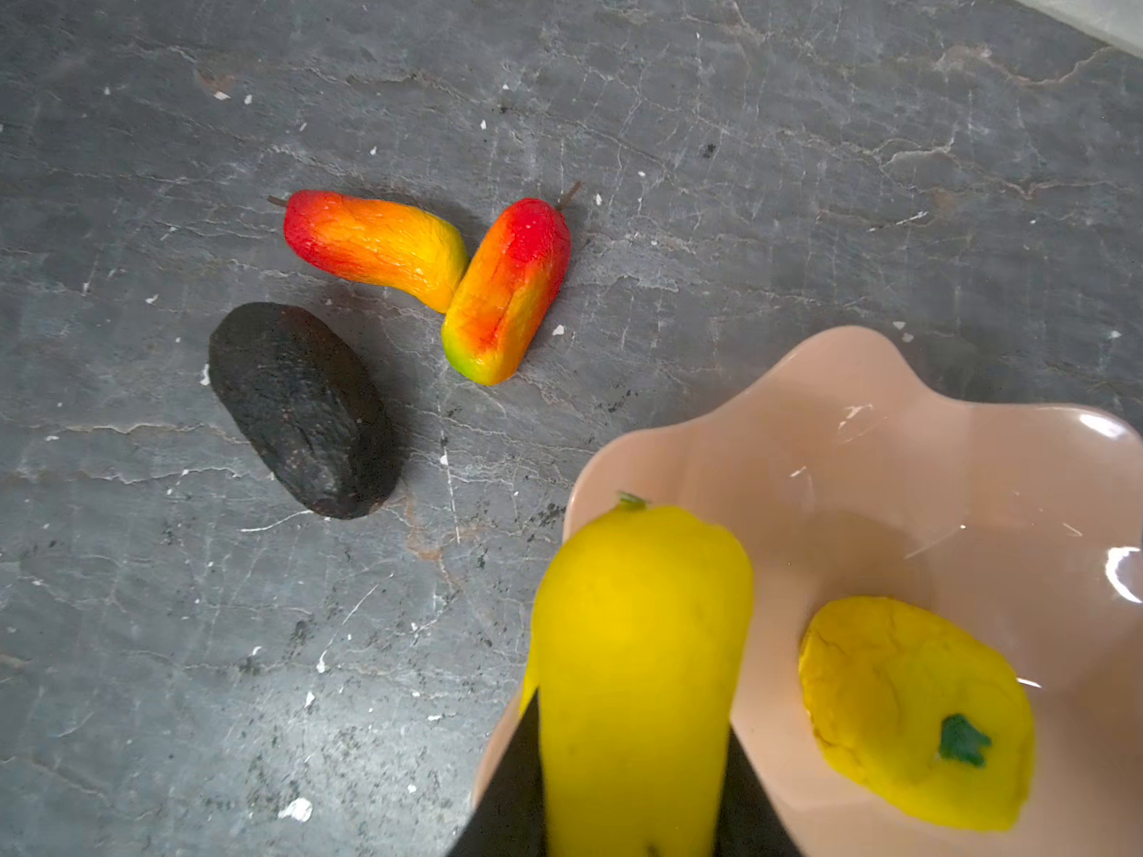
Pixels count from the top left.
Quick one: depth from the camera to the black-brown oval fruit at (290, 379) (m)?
0.183 m
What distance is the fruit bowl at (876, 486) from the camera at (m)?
0.194 m
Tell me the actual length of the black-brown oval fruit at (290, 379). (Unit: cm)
9.1 cm
